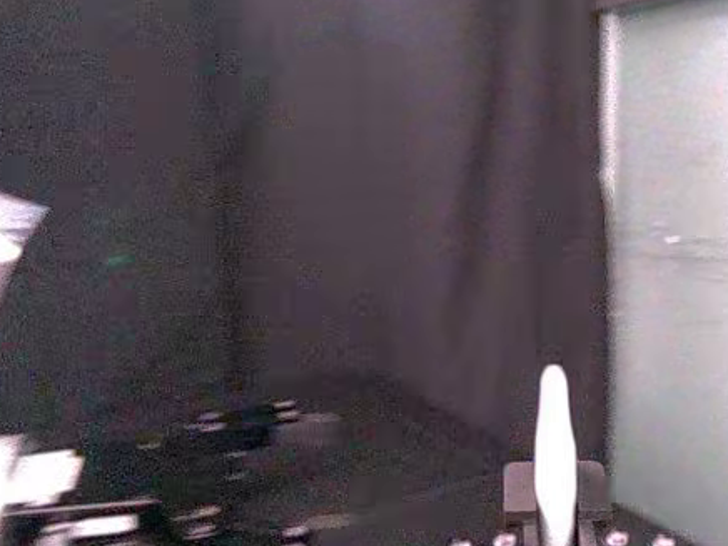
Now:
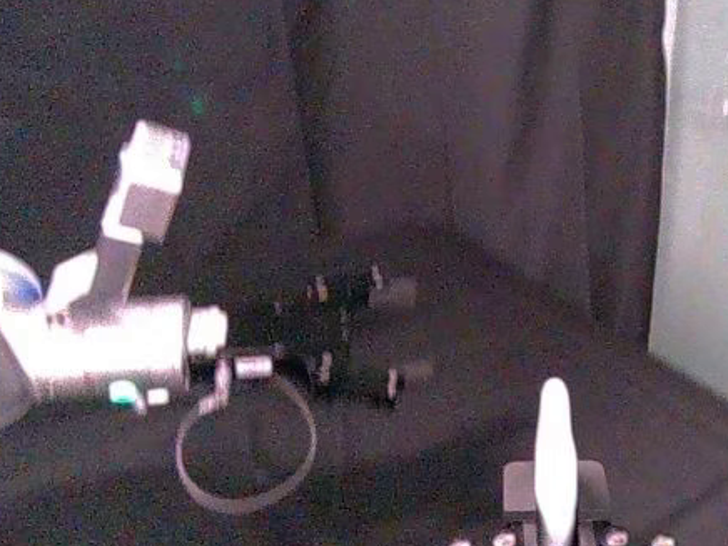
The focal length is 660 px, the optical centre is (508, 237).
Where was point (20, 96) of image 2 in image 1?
out of view
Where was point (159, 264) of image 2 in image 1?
[35, 421]
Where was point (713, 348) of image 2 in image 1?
[679, 503]
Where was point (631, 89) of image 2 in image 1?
[574, 224]
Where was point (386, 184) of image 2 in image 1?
[314, 326]
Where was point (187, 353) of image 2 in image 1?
[8, 514]
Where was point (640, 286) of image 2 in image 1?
[594, 435]
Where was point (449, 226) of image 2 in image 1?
[384, 373]
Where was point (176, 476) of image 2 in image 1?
out of view
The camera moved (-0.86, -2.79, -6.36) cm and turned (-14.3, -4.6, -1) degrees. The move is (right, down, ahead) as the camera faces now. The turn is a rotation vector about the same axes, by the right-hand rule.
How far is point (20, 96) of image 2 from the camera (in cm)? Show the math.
Same point in image 1: out of view, so can't triangulate
Depth by eye: about 70.1 cm
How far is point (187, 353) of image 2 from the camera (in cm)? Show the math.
Same point in image 1: (8, 514)
Lens distortion: small
Corrected for the turn = (8, 514) rotated by (14.3, 4.6, 1) degrees = (112, 319)
Shift in x = 112 - 187 = -75 px
Pixels from centre = 112 - 508 = -396 px
Depth = (focal length * move right - pixels from centre * move ahead) / shift = (660 * (-0.86) - (-396) * (-6.36)) / (-75) = (-567.6 - 2518.56) / (-75) = -3086.16 / (-75) = 41.1 cm
